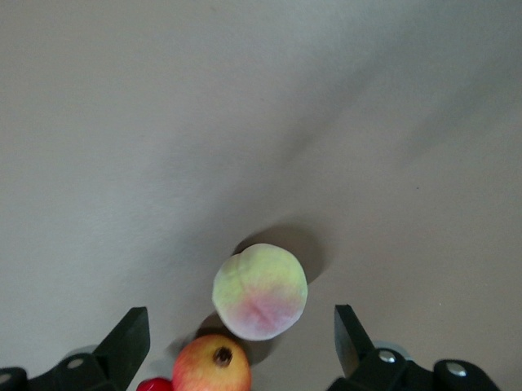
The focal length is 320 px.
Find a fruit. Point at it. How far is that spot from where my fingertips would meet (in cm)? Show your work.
Where the fingertips would meet: at (242, 311), depth ≈ 16.4 cm
Fruit: at (259, 292), depth ≈ 23.6 cm
Ahead = object depth - fingertip depth = 23.6 - 16.4 = 7.2 cm
Right of the fingertips ≈ 0.8 cm
Down from the fingertips ≈ 1.2 cm
Straight-line distance = √(ahead² + right² + down²) = √(7.2² + 0.8² + 1.2²) = 7.3 cm
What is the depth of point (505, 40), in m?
0.217
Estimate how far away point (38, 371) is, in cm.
35.9
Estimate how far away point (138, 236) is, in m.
0.291
